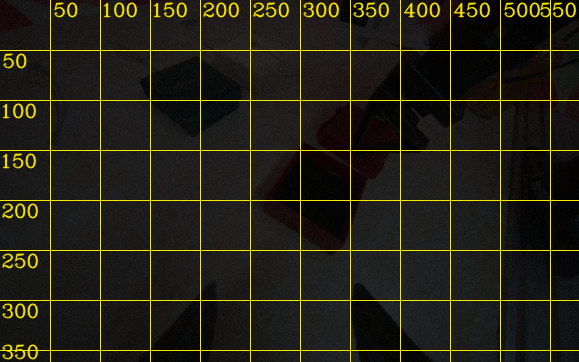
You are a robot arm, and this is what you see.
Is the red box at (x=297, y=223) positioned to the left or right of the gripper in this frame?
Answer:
Right
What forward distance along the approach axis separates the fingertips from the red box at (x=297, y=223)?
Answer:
9.1 cm
